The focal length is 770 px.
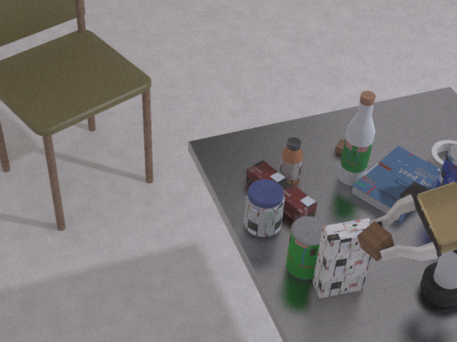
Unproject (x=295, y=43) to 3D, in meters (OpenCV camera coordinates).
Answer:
(0.310, -0.596, 3.578)

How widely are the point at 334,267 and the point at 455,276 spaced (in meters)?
0.229

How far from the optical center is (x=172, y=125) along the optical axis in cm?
310.5

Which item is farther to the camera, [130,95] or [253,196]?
[130,95]

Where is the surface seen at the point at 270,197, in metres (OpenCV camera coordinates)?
(0.085, 0.052, 1.532)

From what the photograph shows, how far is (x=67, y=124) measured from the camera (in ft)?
7.842

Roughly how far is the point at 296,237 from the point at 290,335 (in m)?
0.180

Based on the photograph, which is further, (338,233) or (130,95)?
(130,95)

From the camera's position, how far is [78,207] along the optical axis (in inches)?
108.27

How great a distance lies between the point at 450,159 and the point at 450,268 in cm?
25.6

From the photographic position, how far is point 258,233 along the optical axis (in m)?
1.574

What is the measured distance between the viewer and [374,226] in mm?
1123

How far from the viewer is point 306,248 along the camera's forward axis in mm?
1442

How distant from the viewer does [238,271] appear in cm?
256.6

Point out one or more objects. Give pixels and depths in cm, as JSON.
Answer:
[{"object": "bottle", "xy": [358, 142], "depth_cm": 162.3}]

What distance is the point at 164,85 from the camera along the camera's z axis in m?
3.300

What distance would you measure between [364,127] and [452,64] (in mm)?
2075

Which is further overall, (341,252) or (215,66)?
(215,66)
